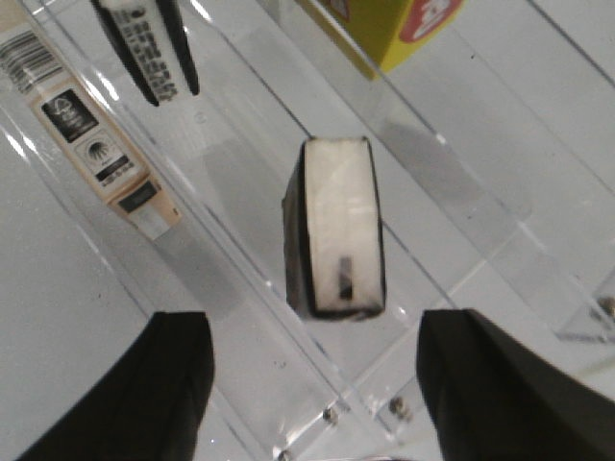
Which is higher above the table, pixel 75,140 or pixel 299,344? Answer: Pixel 75,140
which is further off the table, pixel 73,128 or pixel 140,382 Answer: Pixel 140,382
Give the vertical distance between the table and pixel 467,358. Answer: About 7.6 inches
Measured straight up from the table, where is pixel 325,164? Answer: About 6.0 inches
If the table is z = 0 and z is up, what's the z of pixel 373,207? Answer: About 6.0 inches
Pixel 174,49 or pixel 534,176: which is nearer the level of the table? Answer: Pixel 534,176
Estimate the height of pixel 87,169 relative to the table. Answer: About 3.5 inches
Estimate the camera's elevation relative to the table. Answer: About 11.3 inches
